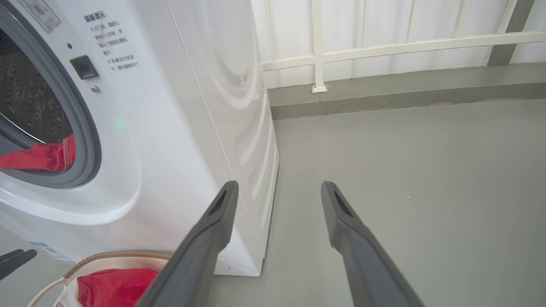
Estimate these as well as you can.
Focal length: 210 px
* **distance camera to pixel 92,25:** 169 mm
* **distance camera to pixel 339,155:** 775 mm
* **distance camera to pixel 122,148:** 279 mm
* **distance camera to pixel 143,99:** 209 mm
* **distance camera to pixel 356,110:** 996 mm
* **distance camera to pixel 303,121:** 1027 mm
